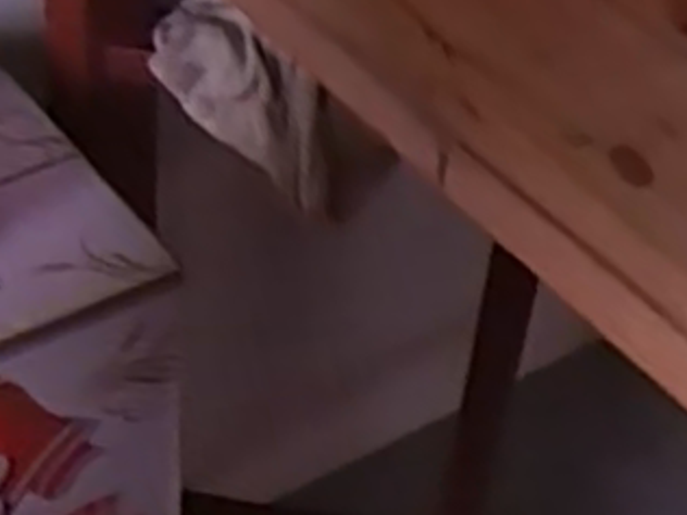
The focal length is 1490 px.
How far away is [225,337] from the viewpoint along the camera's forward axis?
138.1 cm

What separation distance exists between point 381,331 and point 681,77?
2.930 ft

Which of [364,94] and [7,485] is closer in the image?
[364,94]

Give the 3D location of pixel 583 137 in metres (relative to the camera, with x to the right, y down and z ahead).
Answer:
(0.074, -0.037, 0.463)

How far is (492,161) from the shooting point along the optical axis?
0.49 m

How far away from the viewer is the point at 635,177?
18.11 inches

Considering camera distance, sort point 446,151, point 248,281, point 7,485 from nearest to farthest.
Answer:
point 446,151 → point 7,485 → point 248,281

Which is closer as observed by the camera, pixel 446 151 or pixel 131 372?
pixel 446 151

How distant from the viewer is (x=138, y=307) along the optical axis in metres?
0.77

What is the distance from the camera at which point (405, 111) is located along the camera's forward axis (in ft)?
1.74

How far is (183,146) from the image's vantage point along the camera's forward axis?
121.4 cm

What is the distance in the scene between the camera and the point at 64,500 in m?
0.85

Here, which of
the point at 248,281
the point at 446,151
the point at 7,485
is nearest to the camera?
the point at 446,151

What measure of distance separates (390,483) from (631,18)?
0.98 m

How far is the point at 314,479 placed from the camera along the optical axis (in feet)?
4.84

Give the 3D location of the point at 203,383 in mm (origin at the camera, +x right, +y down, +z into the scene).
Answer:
(-133, 120, 1411)

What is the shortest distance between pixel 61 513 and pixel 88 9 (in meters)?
0.30

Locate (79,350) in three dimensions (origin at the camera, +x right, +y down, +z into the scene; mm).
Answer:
(-137, 49, 768)

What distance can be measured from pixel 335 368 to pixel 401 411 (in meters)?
0.08

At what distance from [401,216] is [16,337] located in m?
0.59

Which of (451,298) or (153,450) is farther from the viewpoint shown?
(451,298)

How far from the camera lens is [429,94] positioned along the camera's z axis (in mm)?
510

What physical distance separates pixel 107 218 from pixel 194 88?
0.09 m
